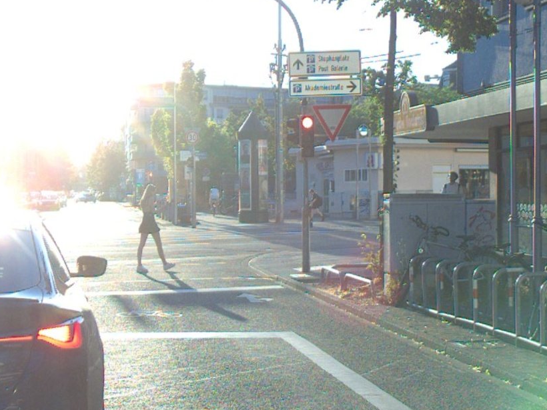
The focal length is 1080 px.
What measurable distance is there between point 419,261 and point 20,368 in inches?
421

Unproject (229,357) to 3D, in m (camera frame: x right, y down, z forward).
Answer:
(-0.43, 1.42, 10.52)

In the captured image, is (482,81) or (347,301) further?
(482,81)

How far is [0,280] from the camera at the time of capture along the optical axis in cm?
474

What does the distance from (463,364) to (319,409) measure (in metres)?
2.72

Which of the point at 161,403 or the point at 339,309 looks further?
the point at 339,309

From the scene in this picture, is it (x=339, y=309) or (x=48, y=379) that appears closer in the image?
(x=48, y=379)

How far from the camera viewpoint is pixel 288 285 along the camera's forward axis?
63.8ft

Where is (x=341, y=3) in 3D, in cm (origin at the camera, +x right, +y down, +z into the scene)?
(102, -286, 1608)

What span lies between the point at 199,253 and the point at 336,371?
64.3ft

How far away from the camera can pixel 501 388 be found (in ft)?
29.5

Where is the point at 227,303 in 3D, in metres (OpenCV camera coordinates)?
(-0.68, 1.40, 16.07)

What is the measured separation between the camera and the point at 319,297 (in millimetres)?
17222

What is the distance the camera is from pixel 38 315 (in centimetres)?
466

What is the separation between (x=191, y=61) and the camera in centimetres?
5928

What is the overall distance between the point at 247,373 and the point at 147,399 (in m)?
1.45

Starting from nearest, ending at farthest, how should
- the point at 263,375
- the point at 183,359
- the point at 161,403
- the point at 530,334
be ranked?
1. the point at 161,403
2. the point at 263,375
3. the point at 183,359
4. the point at 530,334

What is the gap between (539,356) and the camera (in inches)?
403

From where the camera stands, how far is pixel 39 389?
15.1ft

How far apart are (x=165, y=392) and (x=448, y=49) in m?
10.9

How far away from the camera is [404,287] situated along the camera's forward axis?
14.9 metres

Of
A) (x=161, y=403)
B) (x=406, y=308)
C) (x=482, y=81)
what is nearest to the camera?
(x=161, y=403)

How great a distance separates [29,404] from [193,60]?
5553 cm
